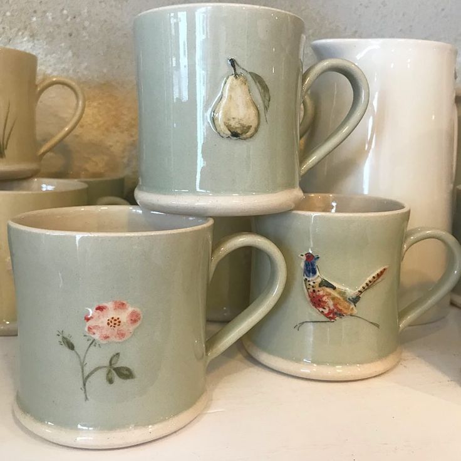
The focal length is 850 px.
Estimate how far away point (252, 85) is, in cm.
40.6
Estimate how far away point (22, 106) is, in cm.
49.8
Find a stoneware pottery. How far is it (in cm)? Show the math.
Pixel: (394, 141)
Edges: (374, 39), (429, 319)
Apparent span = sqrt((429 - 374)^2 + (319 - 39)^2) = 285 px
Real span ≈ 16.7 cm
Depth = focal length * real span / apparent span = 850 * 16.7 / 285 = 49.8 cm
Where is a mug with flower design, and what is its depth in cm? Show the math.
Pixel: (119, 320)
Edges: (44, 436), (185, 217)
Apparent span = sqrt((185 - 44)^2 + (436 - 217)^2) = 260 px
Real span ≈ 11.6 cm
Depth = focal length * real span / apparent span = 850 * 11.6 / 260 = 37.9 cm
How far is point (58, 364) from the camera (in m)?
0.38
